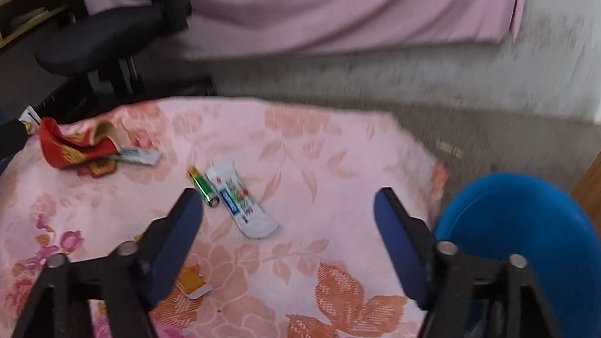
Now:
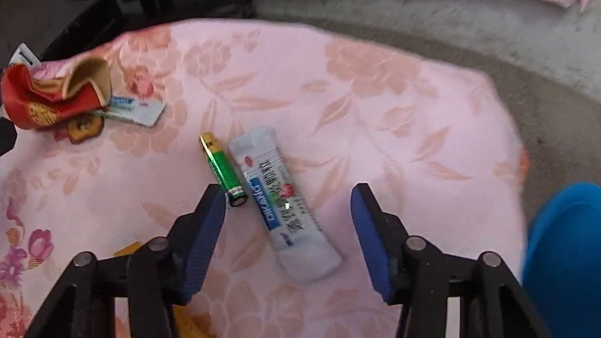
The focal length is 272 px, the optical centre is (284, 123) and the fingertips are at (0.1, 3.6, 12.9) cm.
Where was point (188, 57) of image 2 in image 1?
[174, 122]
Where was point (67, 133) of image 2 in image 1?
[89, 171]
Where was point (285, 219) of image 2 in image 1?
[243, 208]
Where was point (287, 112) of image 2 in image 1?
[240, 151]
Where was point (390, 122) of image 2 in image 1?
[307, 151]
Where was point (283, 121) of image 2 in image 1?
[239, 156]
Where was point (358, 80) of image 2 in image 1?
[285, 128]
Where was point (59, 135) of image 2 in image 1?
[81, 173]
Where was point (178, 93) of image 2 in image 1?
[169, 145]
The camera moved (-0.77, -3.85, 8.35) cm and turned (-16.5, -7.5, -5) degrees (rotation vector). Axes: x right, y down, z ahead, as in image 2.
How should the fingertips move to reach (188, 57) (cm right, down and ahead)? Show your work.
In image 1: (174, 122)
Lens distortion: too large to triangulate
Depth by eye ≈ 17.6 cm
Right of the camera ≈ -6.6 cm
Down from the camera ≈ -4.6 cm
Offset = (right, down, depth) − fingertips = (-6.6, -4.6, 17.6) − (0.1, 3.6, 12.9) = (-6.7, -8.2, 4.7) cm
Between the fingers? no
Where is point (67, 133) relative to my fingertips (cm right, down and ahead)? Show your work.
In image 1: (89, 171)
Lens distortion: large, but it has little effect on this depth
Without the rotation = (89, 171) rotated by (16.5, 7.5, 5) degrees = (139, 77)
Shift in x = 139 − 67 = 72 px
Pixels from centre = 139 − 284 = -145 px
Depth = (focal length × move right − pixels from centre × move ahead) / shift = (272 × (-0.77) − (-145) × 8.35) / 72 = (-209.44 − (-1210.75)) / 72 = 1001.31 / 72 = 13.9 cm
Right of the camera ≈ -14.6 cm
Down from the camera ≈ 0.7 cm
Offset = (right, down, depth) − fingertips = (-14.6, 0.7, 13.9) − (0.1, 3.6, 12.9) = (-14.7, -2.9, 1.0) cm
Between the fingers? no
